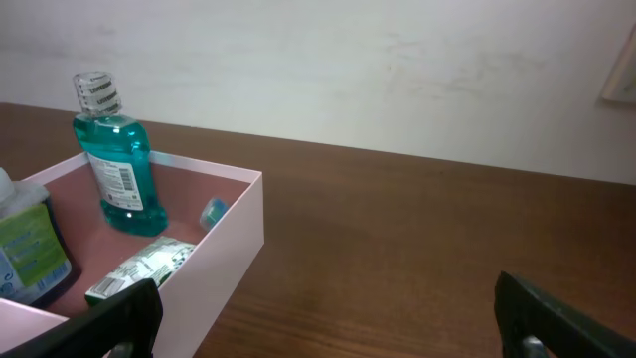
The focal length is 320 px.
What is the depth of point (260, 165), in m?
0.537
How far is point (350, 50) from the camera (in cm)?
54.3
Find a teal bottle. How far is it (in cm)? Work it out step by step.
Pixel: (111, 134)
Edge pixels: (89, 73), (147, 235)
Span in the image = √((147 - 89)² + (235 - 73)²) = 172 px
True span ≈ 17.4 cm
Distance from the camera = focal length · true span / span in the image = 320 · 17.4 / 172 = 32.4 cm
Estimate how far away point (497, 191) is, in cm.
51.4
